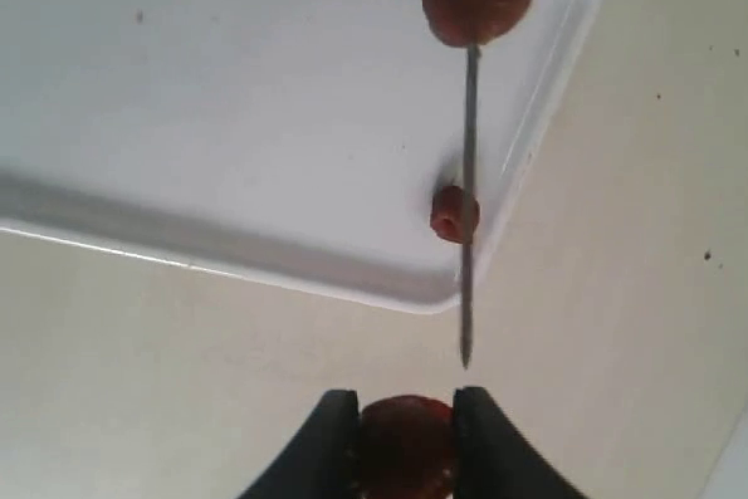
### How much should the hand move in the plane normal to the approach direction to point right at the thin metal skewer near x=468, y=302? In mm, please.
In gripper coordinates, pointing the fingers straight at the thin metal skewer near x=468, y=302 calls for a shift of 38 millimeters right and 67 millimeters down.

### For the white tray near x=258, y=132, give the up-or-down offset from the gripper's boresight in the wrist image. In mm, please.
Seen from the wrist camera, the white tray near x=258, y=132 sits off the gripper axis vertically, at 33 millimeters up.

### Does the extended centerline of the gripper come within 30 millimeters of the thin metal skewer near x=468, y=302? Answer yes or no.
no

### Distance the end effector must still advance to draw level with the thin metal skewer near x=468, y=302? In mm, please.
Along the tool axis, the thin metal skewer near x=468, y=302 sits beyond the tool tip by 211 millimeters.

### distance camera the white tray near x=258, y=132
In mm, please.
The white tray near x=258, y=132 has a depth from the camera of 264 millimeters.

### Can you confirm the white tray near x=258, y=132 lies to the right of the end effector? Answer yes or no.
no

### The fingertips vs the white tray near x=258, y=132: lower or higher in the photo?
The fingertips are lower in the photo.

